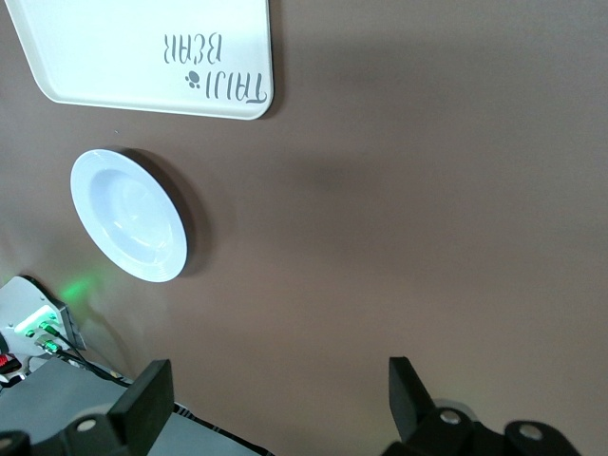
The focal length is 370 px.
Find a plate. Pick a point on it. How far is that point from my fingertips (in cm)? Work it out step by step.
Where the fingertips would meet: pixel (282, 363), depth ~ 16.4 cm
Plate: pixel (129, 218), depth ~ 57.9 cm
Ahead = object depth - fingertip depth = 57.9 - 16.4 = 41.5 cm
Right of the fingertips ~ -26.8 cm
Down from the fingertips ~ -7.8 cm
Total distance = sqrt(ahead**2 + right**2 + down**2) = sqrt(41.5**2 + (-26.8)**2 + (-7.8)**2) = 50.0 cm
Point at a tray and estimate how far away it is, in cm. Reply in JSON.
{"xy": [195, 57], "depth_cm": 40.5}
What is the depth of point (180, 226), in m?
0.51
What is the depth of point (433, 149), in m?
0.35
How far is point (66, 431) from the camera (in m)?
0.10
